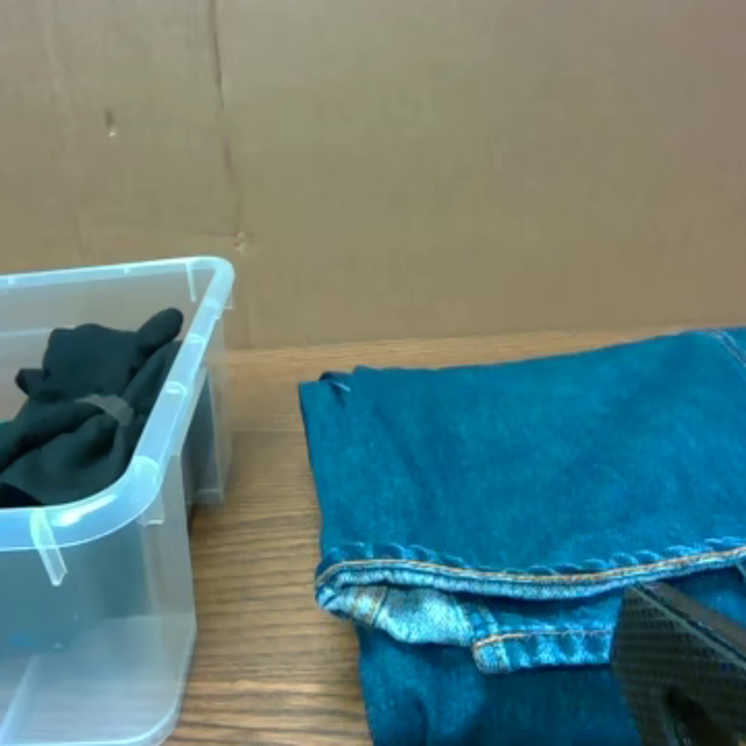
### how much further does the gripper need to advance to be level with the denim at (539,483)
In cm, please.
21.2cm

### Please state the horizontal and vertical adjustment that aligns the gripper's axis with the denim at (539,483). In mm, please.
right: 118mm and down: 120mm

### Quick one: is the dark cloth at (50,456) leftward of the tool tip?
yes

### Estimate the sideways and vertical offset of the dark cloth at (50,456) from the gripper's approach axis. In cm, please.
left: 11.6cm and down: 9.3cm

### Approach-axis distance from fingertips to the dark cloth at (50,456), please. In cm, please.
19.1cm

